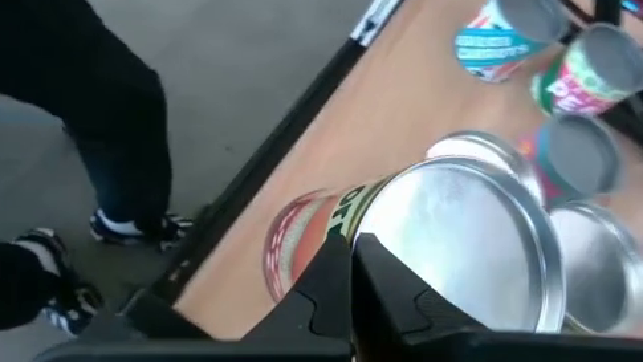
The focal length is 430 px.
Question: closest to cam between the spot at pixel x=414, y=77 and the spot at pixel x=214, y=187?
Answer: the spot at pixel x=414, y=77

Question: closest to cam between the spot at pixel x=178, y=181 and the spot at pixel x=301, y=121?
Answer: the spot at pixel x=301, y=121

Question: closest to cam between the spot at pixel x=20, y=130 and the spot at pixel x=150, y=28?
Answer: the spot at pixel x=20, y=130

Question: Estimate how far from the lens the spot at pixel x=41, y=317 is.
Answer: 34.0 in

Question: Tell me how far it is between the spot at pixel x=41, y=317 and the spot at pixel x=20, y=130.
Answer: 18.1 in

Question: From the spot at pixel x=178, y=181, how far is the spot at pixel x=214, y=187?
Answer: 3.6 in

